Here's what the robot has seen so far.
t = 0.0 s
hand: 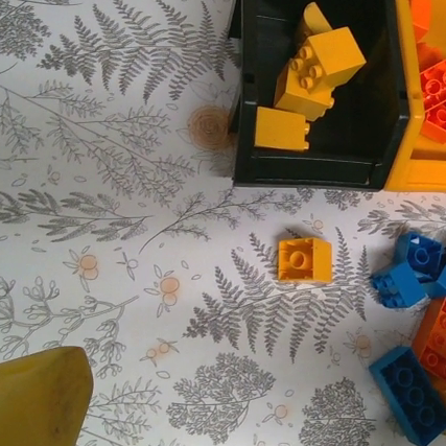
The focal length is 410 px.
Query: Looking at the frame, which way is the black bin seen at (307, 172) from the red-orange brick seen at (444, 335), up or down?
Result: up
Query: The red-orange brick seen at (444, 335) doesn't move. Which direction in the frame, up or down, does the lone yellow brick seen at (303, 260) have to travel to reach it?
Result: down
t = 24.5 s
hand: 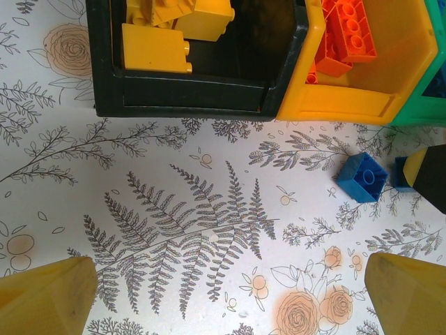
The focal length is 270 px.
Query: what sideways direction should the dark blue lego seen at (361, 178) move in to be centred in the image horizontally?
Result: left
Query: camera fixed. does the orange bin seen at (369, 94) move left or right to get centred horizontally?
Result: left
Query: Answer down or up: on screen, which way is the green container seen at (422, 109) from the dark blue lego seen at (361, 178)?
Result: up
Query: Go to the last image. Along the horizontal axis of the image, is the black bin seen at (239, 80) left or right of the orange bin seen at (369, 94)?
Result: left
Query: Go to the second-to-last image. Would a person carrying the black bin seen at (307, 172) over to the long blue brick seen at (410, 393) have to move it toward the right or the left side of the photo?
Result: right
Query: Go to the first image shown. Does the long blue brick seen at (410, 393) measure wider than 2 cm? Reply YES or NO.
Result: YES.
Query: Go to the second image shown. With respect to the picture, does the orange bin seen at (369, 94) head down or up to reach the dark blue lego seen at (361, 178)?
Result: down
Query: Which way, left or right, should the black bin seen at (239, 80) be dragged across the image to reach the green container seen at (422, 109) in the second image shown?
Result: right
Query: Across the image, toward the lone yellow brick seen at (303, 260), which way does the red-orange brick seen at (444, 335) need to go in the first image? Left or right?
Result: left
